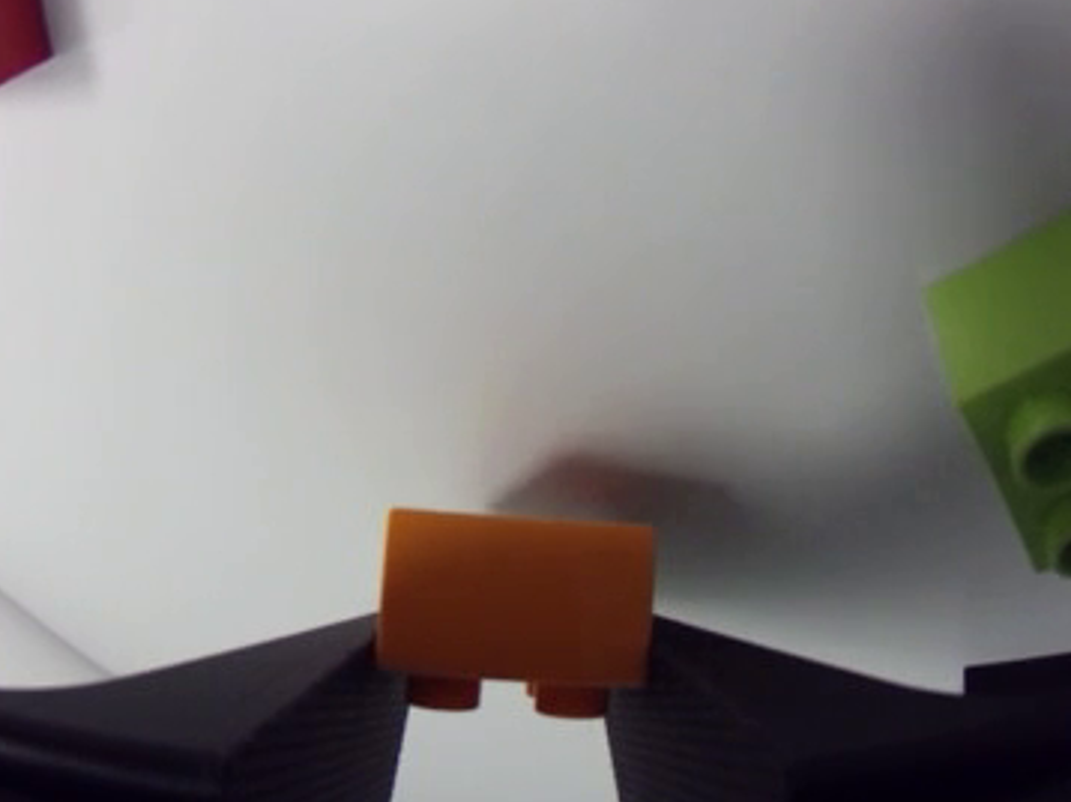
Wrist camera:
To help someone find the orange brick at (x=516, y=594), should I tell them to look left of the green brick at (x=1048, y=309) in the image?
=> Yes
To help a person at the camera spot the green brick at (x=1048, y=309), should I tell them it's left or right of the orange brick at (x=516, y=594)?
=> Right
